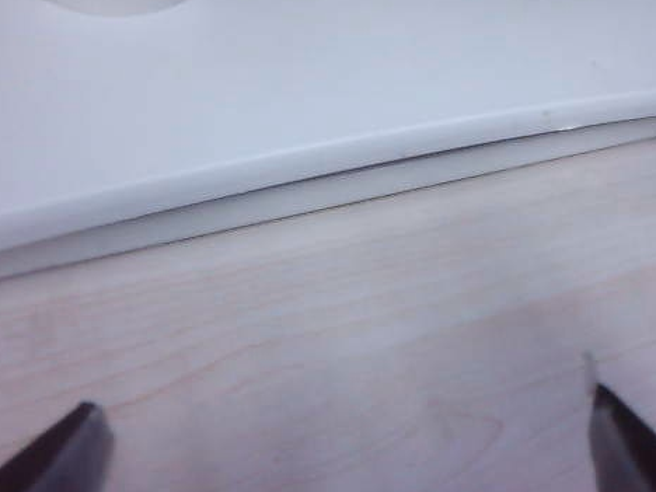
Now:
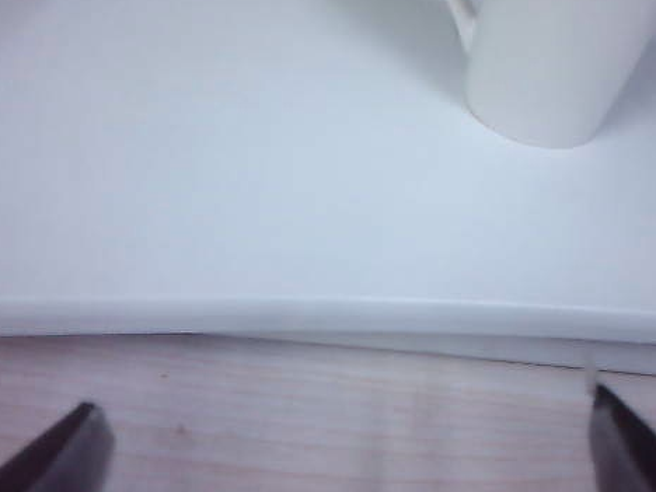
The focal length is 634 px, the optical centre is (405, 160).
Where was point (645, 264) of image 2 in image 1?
[242, 109]
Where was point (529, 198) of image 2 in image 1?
[114, 74]
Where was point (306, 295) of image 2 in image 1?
out of view
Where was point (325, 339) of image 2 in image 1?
out of view
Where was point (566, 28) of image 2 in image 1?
out of view
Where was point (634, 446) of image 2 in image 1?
on the gripper
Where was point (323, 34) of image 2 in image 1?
out of view
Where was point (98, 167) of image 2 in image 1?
out of view
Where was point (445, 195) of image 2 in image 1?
[6, 96]
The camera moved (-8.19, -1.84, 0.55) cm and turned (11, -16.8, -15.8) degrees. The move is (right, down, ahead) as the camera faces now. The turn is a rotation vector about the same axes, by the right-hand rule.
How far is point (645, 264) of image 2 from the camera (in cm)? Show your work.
Match in image 1: (242, 109)
Lens distortion: small
Without the rotation = (242, 109) rotated by (-11, 16.8, 15.8) degrees = (432, 214)
Parallax in x = 432 − 645 = -213 px
Pixels from centre = 432 − 405 = 27 px
Depth = (focal length × move right − pixels from centre × move ahead) ÷ parallax = (634 × (-8.19) − 27 × 0.55) ÷ (-213) = (-5192.46 − 14.85) ÷ (-213) = -5207.31 ÷ (-213) = 24.4 cm
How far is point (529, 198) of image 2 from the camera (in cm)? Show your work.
Match in image 1: (114, 74)
Lens distortion: small
Without the rotation = (114, 74) rotated by (-11, 16.8, 15.8) degrees = (333, 153)
Parallax in x = 333 − 529 = -196 px
Pixels from centre = 333 − 405 = -72 px
Depth = (focal length × move right − pixels from centre × move ahead) ÷ parallax = (634 × (-8.19) − (-72) × 0.55) ÷ (-196) = (-5192.46 − (-39.6)) ÷ (-196) = -5152.86 ÷ (-196) = 26.3 cm
